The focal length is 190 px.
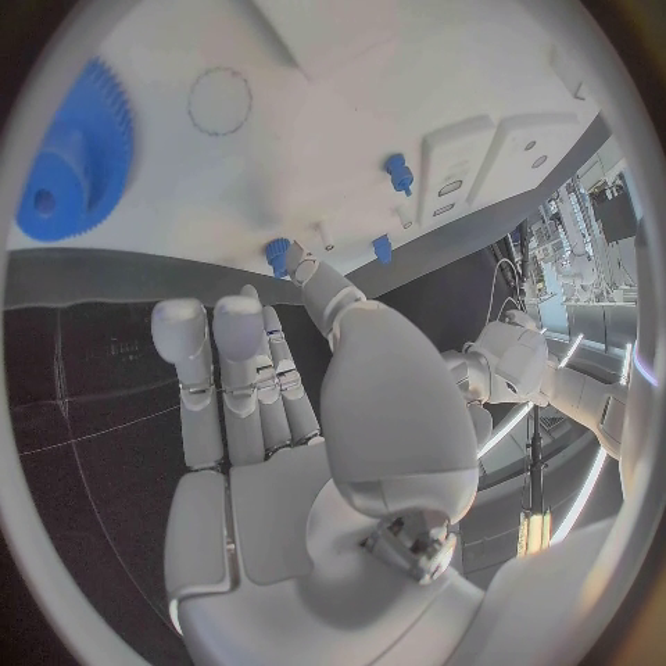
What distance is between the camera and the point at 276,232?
130 mm

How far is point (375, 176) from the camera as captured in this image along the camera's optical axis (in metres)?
0.108

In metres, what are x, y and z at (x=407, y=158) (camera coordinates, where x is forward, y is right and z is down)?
(0.096, 0.053, -0.092)

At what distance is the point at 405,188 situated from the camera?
0.322 ft

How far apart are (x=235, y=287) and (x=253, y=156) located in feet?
0.444

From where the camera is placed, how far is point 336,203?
0.405ft

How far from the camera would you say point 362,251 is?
22.8cm

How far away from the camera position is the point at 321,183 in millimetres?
100

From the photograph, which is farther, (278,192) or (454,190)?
(454,190)

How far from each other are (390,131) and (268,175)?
2.67 inches

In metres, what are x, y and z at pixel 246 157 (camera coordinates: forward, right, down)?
(0.066, -0.036, -0.063)

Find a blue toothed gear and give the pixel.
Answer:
[77,149]

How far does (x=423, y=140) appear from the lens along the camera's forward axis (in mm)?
83

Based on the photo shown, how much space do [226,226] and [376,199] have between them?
0.367 feet

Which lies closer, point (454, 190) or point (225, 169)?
point (225, 169)

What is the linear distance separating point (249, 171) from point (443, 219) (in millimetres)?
227

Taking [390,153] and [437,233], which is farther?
[437,233]

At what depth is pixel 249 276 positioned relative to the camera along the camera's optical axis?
0.176 metres
